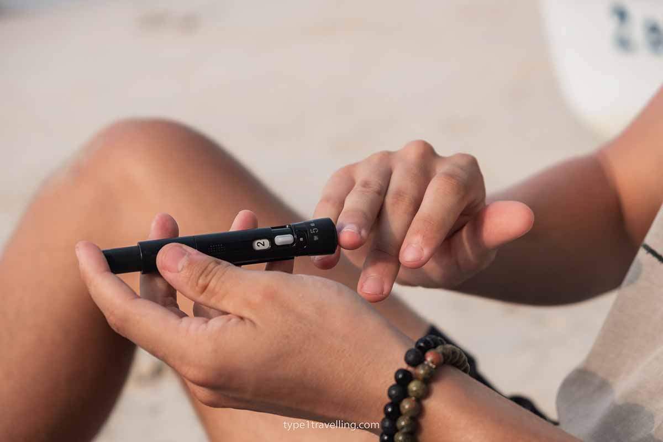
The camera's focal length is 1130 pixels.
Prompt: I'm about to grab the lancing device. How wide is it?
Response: about 1.6 centimeters

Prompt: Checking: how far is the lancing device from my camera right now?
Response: about 56.0 centimeters

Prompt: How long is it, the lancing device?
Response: about 11.3 centimeters

